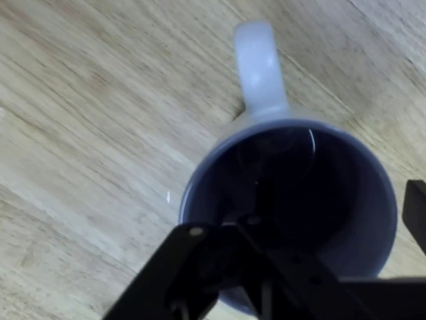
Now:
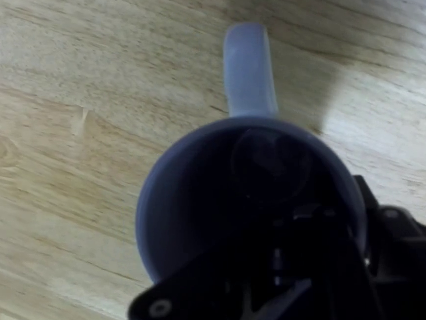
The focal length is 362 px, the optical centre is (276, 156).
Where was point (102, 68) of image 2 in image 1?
out of view
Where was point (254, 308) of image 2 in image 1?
on the gripper
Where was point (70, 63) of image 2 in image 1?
out of view
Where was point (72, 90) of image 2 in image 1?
out of view
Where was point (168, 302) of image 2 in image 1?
on the gripper
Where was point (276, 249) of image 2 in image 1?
on the gripper
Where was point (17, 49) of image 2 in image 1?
out of view
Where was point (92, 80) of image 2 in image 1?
out of view
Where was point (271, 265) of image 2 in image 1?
on the gripper
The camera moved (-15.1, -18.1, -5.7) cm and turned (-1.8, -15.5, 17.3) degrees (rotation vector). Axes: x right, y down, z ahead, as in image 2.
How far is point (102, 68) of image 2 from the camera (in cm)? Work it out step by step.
Match in image 1: out of view, so can't triangulate
Depth by eye ≈ 28.2 cm
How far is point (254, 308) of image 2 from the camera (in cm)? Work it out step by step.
Match in image 1: it moves with the camera, so can't triangulate
Depth by eye ≈ 11.1 cm
